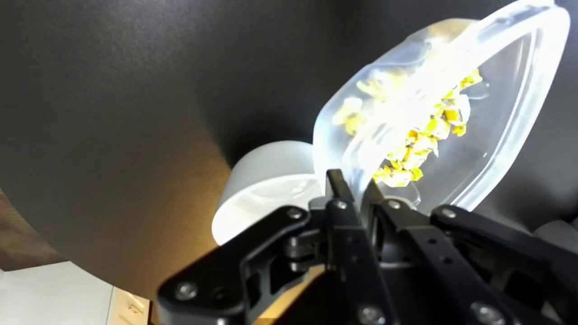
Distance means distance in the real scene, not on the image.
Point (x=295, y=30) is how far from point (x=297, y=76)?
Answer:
about 4.4 centimeters
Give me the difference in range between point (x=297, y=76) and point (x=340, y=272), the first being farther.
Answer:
about 22.0 centimeters
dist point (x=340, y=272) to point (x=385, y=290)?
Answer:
about 1.2 centimeters
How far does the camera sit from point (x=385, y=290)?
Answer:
about 7.6 centimeters
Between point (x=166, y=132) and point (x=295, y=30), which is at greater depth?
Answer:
point (x=166, y=132)
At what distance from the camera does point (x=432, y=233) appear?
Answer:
about 10.2 centimeters
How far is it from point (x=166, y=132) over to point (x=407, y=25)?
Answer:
about 24.3 centimeters
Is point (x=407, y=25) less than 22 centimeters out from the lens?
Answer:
no
